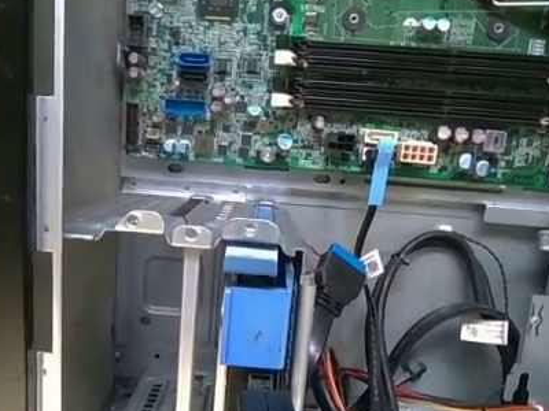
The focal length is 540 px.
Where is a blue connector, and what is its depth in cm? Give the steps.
Pixel: (387, 144)
Opposite edges: (373, 206), (388, 137)
Apparent span = √((388 - 373)² + (206 - 137)²) = 71 px
Real span ≈ 3.6 cm
Depth = focal length × real span / apparent span = 540 × 3.6 / 71 = 27.4 cm
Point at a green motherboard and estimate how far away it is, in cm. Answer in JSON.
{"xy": [272, 33], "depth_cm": 29.0}
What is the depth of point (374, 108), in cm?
29.1
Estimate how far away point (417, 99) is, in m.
0.29
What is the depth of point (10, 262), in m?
0.16
